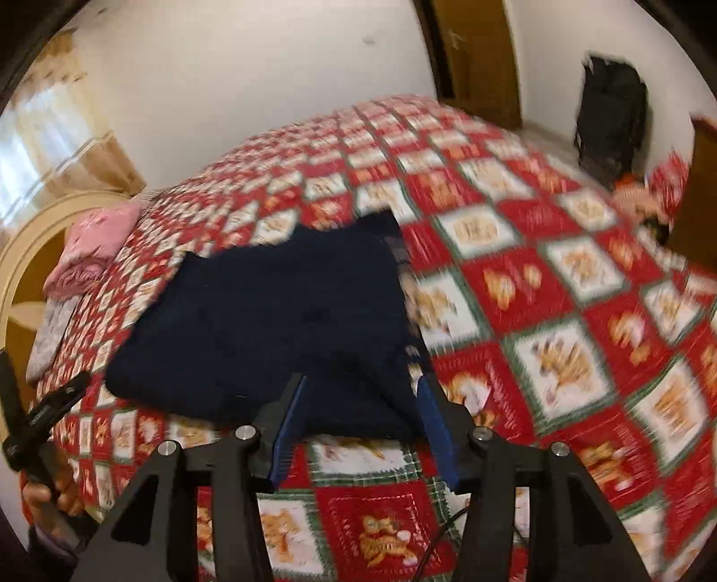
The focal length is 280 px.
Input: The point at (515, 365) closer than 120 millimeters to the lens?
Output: No.
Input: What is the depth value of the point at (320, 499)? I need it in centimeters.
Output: About 18.2 centimeters.
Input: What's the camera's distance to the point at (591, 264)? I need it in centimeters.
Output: About 22.7 centimeters.
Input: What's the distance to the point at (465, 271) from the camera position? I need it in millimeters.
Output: About 275 millimeters.
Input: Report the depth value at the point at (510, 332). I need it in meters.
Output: About 0.219 meters.
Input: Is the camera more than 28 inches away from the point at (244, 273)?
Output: No.
